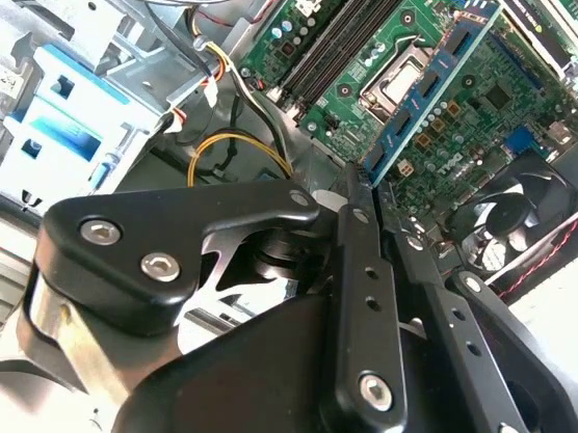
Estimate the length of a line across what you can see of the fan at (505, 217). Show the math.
Real size ≈ 8.8 cm
Opposite edges: (462, 251), (559, 177)
Size in pixels = sqrt((559 - 462)^2 + (251 - 177)^2) = 122 px
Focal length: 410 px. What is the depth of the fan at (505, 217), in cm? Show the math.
Depth = focal length * real size / size in pixels = 410 * 8.8 / 122 = 29.6 cm
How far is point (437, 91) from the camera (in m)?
0.150
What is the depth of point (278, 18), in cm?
32.4
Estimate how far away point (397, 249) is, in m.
0.118
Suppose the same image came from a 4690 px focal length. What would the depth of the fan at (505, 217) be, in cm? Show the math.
Depth = focal length * real size / size in pixels = 4690 * 8.8 / 122 = 338.3 cm
